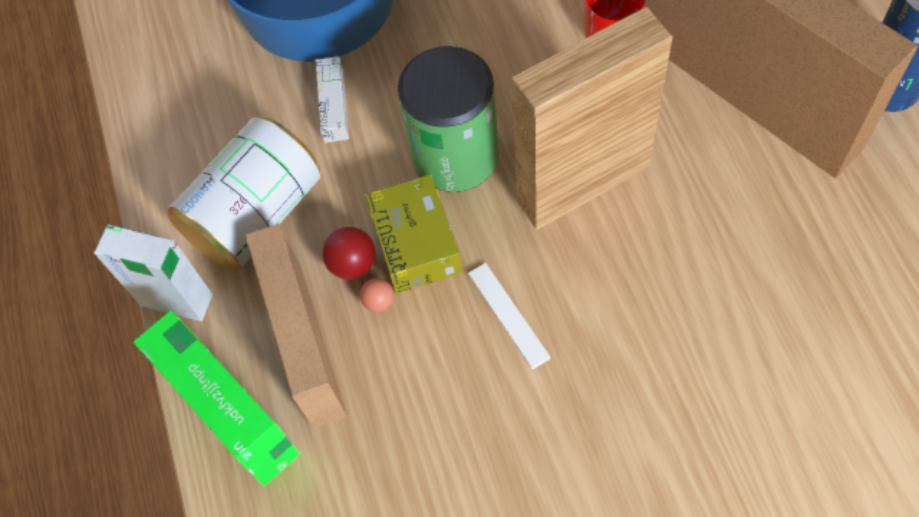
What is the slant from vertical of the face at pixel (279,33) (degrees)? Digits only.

8

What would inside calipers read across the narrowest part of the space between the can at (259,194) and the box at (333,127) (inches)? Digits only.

1.3

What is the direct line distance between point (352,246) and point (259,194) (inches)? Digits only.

3.3

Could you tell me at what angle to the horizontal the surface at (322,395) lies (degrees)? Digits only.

90

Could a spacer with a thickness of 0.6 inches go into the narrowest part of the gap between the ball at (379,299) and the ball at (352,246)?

No

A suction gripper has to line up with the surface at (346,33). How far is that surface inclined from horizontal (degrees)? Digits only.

82

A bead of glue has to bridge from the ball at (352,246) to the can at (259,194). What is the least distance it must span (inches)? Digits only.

1.6

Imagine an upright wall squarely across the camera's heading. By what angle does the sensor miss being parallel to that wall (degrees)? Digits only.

64

